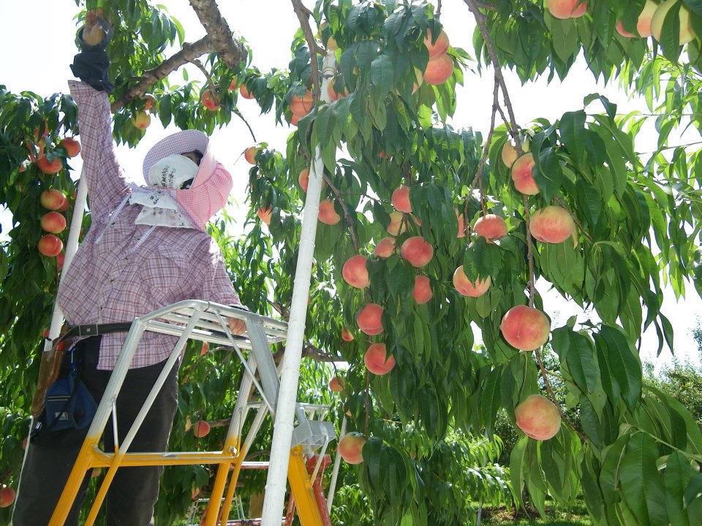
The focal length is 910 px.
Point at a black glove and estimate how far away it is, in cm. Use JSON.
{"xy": [94, 61], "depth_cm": 251.2}
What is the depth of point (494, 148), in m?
2.03
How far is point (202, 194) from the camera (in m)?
2.56
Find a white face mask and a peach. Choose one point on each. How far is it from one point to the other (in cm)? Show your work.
White face mask: pixel (172, 172), depth ≈ 255.7 cm
Peach: pixel (538, 417), depth ≈ 181.7 cm
Gap in the image plane ≈ 104.4 cm
Depth gap = 255.7 − 181.7 = 74.0 cm
Straight-line distance = √(gap in the image plane² + depth gap²) = √(104.4² + 74.0²) = 128.0 cm
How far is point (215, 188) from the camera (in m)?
2.60
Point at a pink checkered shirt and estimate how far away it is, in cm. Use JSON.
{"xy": [124, 261], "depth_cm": 237.1}
